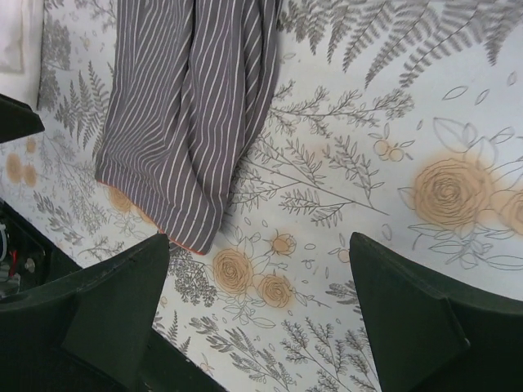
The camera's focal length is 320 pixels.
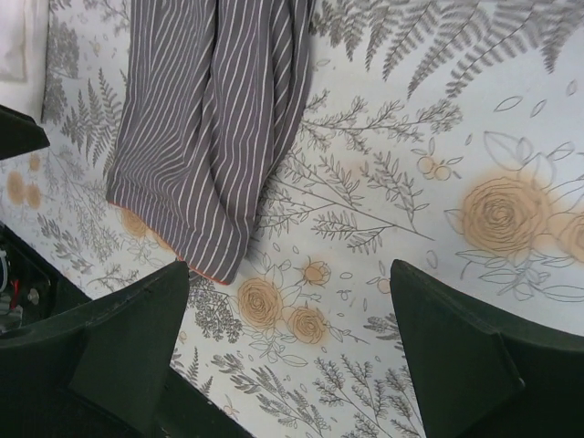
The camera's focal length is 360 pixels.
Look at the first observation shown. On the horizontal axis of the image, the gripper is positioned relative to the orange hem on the right.
